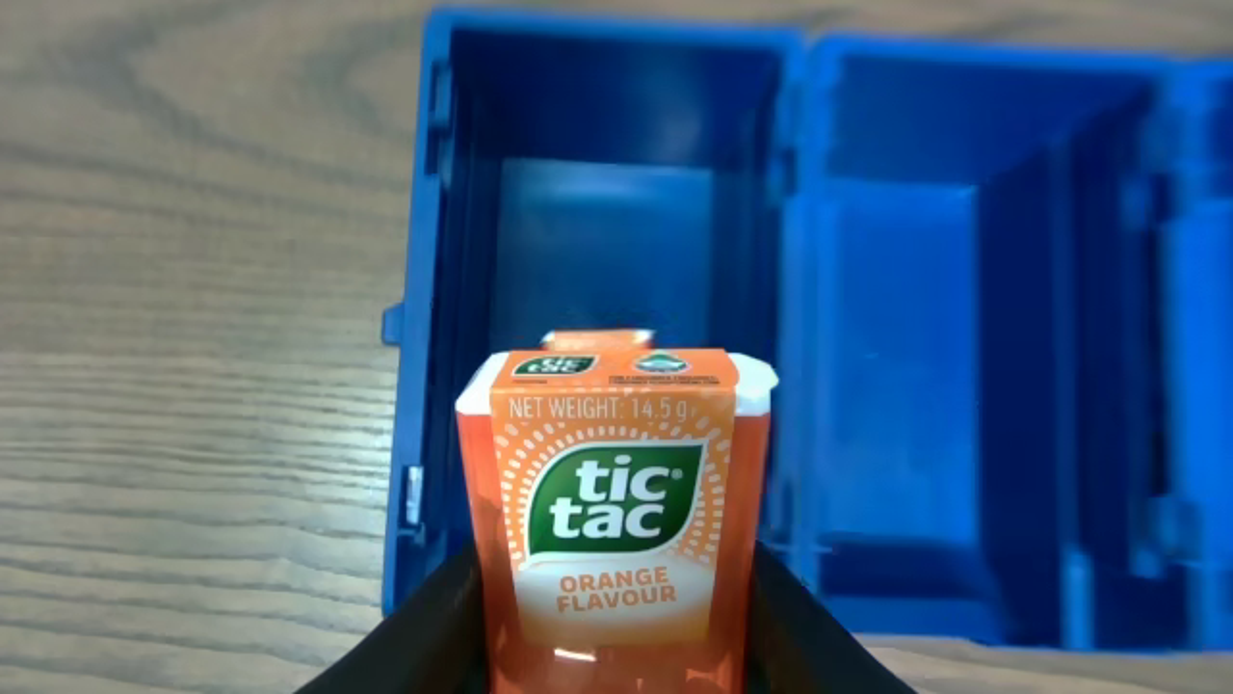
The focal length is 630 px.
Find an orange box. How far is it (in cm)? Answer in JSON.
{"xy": [613, 436], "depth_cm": 7.1}
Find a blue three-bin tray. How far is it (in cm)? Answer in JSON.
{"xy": [918, 218], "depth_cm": 23.4}
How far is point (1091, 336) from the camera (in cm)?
18.0
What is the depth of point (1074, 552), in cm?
18.3
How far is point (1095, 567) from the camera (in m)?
0.176
